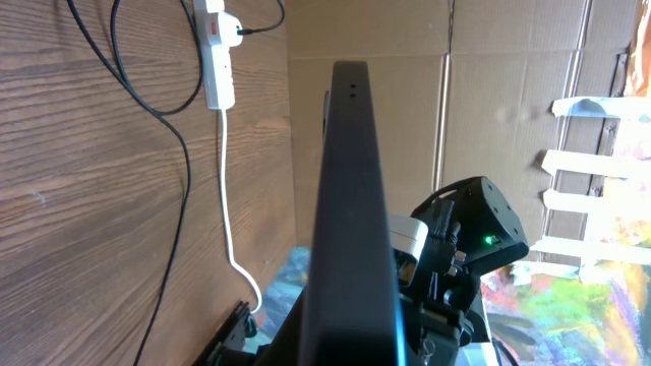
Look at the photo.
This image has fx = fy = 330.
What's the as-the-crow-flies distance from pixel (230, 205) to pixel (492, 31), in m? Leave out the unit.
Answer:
0.770
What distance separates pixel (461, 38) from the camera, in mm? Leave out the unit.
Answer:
850
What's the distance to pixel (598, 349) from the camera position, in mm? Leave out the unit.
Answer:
1023
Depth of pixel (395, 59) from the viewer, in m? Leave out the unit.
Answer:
0.896
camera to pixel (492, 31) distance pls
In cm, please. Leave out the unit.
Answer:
83.3
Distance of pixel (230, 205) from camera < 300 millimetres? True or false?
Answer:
False
